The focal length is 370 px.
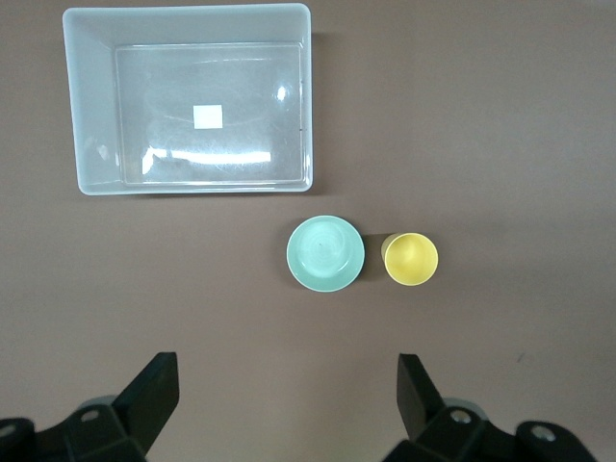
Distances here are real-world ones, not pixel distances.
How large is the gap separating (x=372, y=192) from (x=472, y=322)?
0.282m

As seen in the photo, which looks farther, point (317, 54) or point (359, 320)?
point (359, 320)

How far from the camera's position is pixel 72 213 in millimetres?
609

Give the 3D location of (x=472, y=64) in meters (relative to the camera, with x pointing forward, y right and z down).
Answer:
(0.579, 0.252, -0.266)

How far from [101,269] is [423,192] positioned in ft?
1.799

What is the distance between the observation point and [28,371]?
25.38 inches

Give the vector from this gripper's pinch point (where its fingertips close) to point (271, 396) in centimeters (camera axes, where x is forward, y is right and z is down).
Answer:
(48.8, -5.8, 22.0)

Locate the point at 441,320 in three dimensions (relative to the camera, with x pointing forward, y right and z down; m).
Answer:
(0.635, 0.222, 0.145)

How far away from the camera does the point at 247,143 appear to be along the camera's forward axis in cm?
59.5

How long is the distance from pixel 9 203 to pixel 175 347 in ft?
1.184

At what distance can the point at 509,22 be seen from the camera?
1.875 ft

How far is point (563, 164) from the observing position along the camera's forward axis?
1.969 ft

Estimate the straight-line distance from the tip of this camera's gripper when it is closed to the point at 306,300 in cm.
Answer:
46.8

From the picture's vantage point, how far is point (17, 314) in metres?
0.631

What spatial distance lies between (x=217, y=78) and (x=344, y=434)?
2.104 feet

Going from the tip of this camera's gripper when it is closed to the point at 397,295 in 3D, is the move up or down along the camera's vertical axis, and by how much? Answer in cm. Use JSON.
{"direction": "down", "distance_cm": 3.9}

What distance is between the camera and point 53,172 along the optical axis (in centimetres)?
60.0

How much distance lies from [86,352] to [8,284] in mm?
172

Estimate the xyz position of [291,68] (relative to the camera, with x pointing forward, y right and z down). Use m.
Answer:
(0.579, -0.031, -0.259)

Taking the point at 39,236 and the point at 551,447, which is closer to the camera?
the point at 551,447

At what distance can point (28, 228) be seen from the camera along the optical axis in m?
0.612

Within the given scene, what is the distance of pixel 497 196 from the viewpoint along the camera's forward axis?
60.7cm

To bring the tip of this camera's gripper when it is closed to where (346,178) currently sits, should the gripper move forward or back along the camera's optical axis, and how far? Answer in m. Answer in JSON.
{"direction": "forward", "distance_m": 0.439}

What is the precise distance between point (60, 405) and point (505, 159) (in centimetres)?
87.0

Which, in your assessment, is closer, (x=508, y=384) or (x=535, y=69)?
(x=535, y=69)
